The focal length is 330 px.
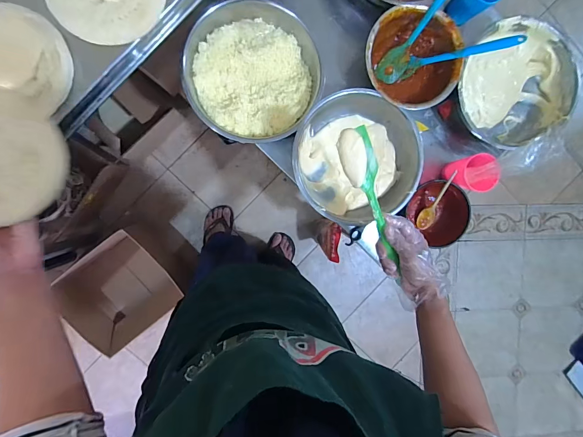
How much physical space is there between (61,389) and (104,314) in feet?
3.318

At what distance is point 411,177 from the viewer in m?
0.683

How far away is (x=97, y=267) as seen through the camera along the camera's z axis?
122.5cm

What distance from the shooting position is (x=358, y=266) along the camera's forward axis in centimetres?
132.7

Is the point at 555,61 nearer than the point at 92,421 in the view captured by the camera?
No

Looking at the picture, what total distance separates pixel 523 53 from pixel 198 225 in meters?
1.107

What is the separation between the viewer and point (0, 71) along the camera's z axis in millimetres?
429

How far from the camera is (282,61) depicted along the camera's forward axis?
676 millimetres

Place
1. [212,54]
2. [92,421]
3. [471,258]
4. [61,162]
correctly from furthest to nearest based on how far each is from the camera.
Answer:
[471,258] > [212,54] > [61,162] > [92,421]

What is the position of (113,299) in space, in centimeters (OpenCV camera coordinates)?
(-66.1, 30.1, 125.3)

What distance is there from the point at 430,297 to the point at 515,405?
1499 millimetres

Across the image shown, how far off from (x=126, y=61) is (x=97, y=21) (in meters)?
0.054

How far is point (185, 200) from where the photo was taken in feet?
4.138

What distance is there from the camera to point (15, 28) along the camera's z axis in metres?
0.428

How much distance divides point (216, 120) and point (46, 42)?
271 millimetres

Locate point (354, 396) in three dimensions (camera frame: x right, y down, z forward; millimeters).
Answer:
(52, 143, 262)

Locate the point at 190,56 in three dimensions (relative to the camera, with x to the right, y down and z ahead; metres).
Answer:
(-0.187, -0.304, 0.623)

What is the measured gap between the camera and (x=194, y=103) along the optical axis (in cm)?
62.4

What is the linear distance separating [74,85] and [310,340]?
0.450 m

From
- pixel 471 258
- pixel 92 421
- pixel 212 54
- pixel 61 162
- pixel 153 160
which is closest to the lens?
pixel 92 421

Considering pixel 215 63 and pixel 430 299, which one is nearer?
pixel 430 299

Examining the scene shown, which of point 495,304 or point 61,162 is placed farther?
point 495,304

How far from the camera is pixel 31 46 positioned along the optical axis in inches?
16.88
